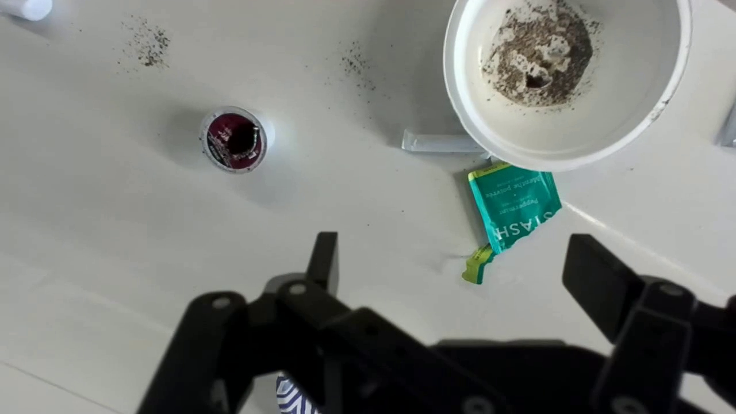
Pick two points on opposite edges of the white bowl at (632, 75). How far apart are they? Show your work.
Actual size: about 14.9 cm
Edges: (445, 86), (677, 86)
Size in pixels = 677 - 445 = 232 px
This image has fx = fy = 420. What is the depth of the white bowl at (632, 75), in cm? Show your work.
Distance = focal length * actual size / size in pixels = 420 * 14.9 / 232 = 27.0 cm
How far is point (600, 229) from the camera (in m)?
0.360
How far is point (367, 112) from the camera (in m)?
0.341
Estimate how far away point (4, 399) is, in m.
0.451
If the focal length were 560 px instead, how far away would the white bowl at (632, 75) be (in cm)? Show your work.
Distance = focal length * actual size / size in pixels = 560 * 14.9 / 232 = 36.0 cm
